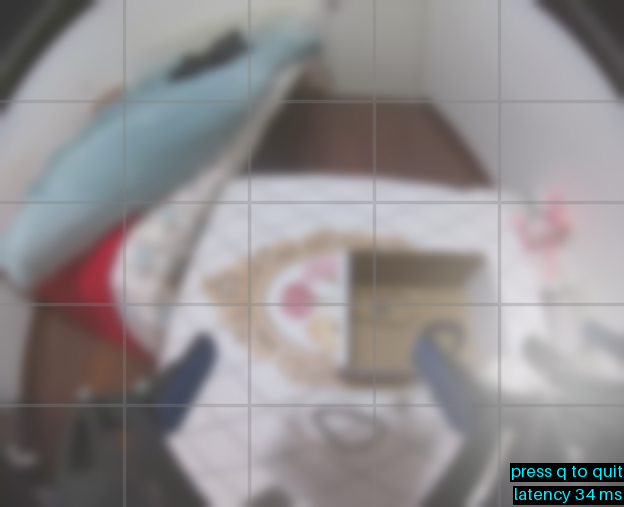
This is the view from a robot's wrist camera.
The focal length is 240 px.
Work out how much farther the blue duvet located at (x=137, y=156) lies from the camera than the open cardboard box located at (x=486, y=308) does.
about 6.5 centimetres
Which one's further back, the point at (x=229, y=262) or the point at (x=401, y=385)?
the point at (x=229, y=262)
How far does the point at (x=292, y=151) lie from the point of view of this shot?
about 121.7 centimetres
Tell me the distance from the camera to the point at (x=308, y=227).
about 34.4 centimetres
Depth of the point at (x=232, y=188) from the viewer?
about 40.6 centimetres
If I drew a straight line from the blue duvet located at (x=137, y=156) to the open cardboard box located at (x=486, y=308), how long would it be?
about 54.7 centimetres
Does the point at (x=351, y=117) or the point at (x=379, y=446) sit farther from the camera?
the point at (x=351, y=117)
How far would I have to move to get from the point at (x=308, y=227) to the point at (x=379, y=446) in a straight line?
about 29.7 centimetres
